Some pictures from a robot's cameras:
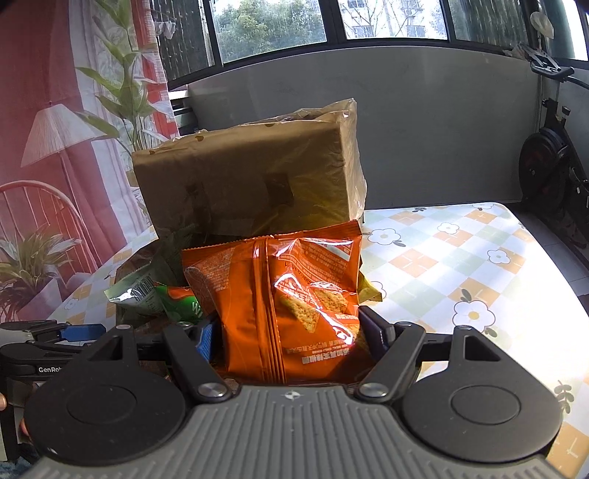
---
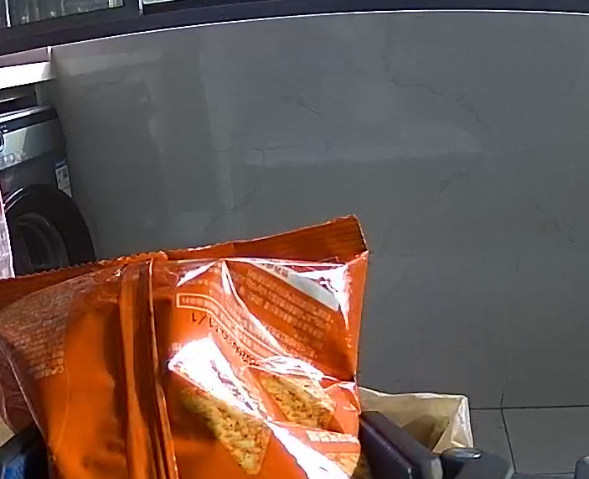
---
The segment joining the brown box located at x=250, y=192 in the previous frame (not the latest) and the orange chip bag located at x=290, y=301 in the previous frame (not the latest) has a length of 209 mm.
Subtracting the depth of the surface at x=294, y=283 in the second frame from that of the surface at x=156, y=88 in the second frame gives 1304 mm.
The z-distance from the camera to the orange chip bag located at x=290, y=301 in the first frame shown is 108 mm.
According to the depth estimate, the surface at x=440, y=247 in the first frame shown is 392 mm from the camera.
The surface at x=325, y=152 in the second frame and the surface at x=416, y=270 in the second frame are 350 mm apart.
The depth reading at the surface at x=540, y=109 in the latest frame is 1309 mm.
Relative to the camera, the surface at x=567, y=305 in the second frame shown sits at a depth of 1436 mm.
